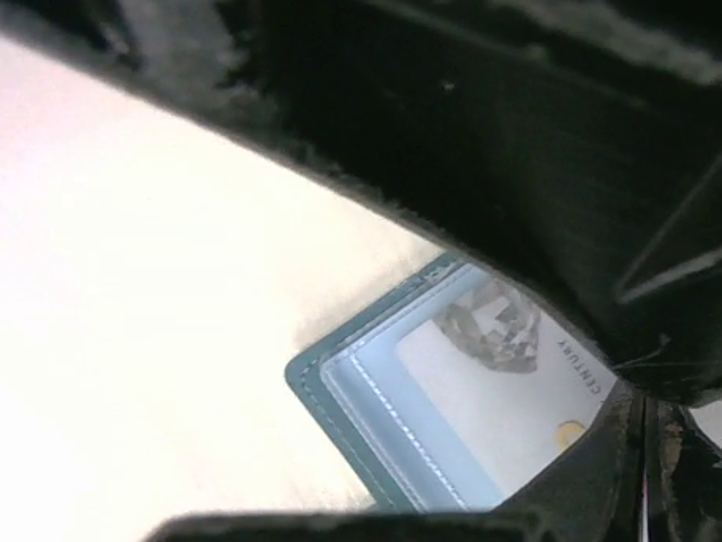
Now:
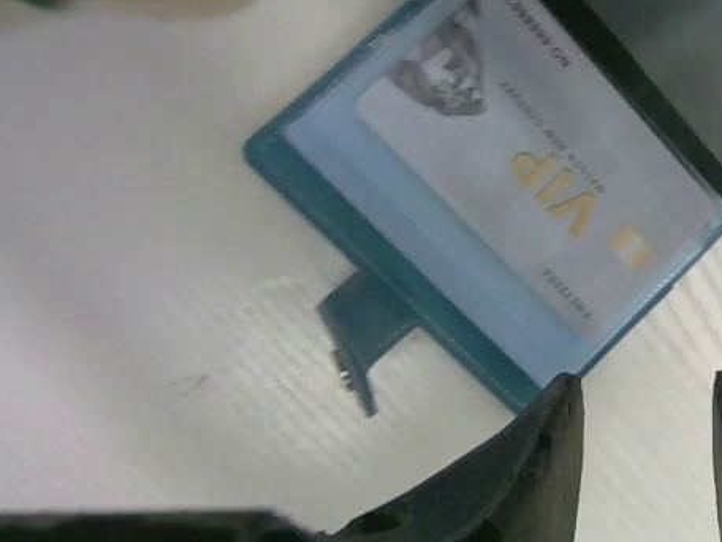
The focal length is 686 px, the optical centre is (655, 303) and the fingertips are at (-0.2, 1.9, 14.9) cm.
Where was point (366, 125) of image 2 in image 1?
[404, 369]
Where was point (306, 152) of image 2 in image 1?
[338, 392]
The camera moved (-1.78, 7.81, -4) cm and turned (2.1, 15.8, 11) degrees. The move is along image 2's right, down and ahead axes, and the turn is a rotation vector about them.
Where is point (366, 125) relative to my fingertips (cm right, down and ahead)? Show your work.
In image 1: (404, 369)
Lens distortion: small
Corrected for the turn = (404, 369) rotated by (-2.1, -15.8, -11) degrees = (182, 481)
Parallax in y = 481 - 125 = 356 px
Pixels from centre = 481 - 303 = 178 px
Depth = (focal length * move down - pixels from centre * move ahead) / parallax = (686 * 7.81 - 178 * (-4)) / 356 = (5357.66 - (-712)) / 356 = 6069.66 / 356 = 17.0 cm
Right of the camera = (x - centre x) * depth / focal length = (366 - 655) * 17.0 / 686 = -7.2 cm
Down from the camera = (y - centre y) * depth / focal length = (125 - 303) * 17.0 / 686 = -4.4 cm
Offset = (right, down, depth) - fingertips = (-7.2, -4.4, 17.0) - (-0.2, 1.9, 14.9) = (-7.0, -6.3, 2.1) cm
Between the fingers? no
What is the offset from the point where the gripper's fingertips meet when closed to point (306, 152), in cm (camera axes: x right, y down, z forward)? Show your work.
In image 1: (338, 392)
Lens distortion: small
Corrected for the turn = (338, 392) rotated by (-2.1, -15.8, -11) degrees = (97, 529)
Parallax in y = 529 - 152 = 377 px
Pixels from centre = 529 - 303 = 226 px
Depth = (focal length * move down - pixels from centre * move ahead) / parallax = (686 * 7.81 - 226 * (-4)) / 377 = (5357.66 - (-904)) / 377 = 6261.66 / 377 = 16.6 cm
Right of the camera = (x - centre x) * depth / focal length = (306 - 655) * 16.6 / 686 = -8.4 cm
Down from the camera = (y - centre y) * depth / focal length = (152 - 303) * 16.6 / 686 = -3.7 cm
Offset = (right, down, depth) - fingertips = (-8.4, -3.7, 16.6) - (-0.2, 1.9, 14.9) = (-8.2, -5.6, 1.7) cm
Between the fingers? no
